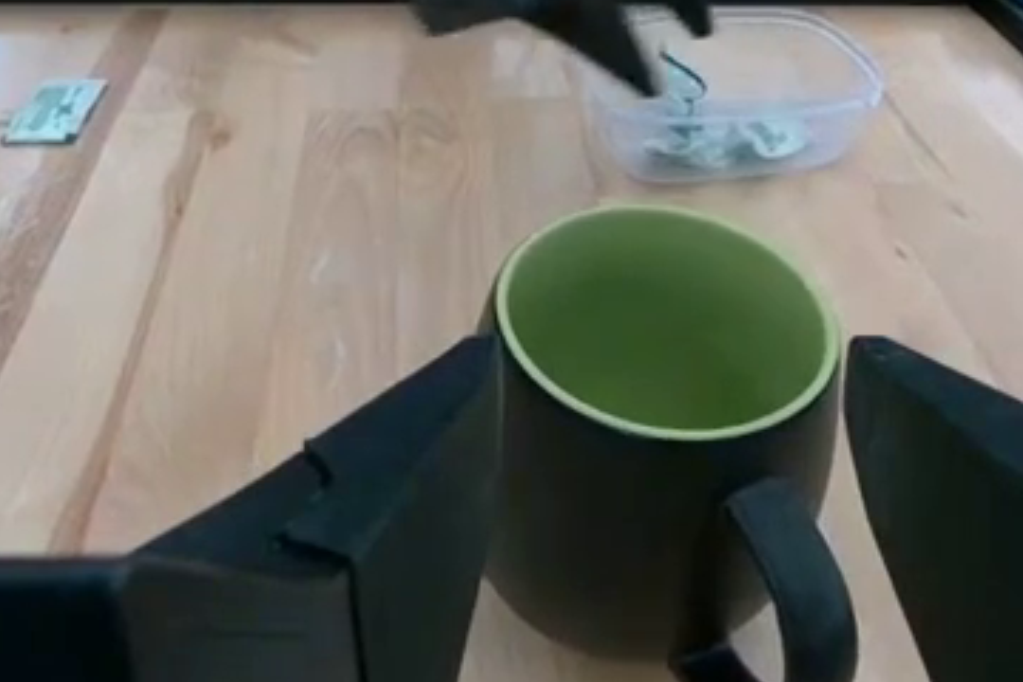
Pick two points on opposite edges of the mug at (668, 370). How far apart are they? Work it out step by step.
Real size ≈ 12.1 cm
Endpoints: (667, 208), (672, 668)
Size in the image = √((672 - 667)² + (668 - 208)²) = 460 px
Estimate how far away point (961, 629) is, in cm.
8.0
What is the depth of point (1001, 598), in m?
0.073
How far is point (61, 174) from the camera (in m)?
0.420
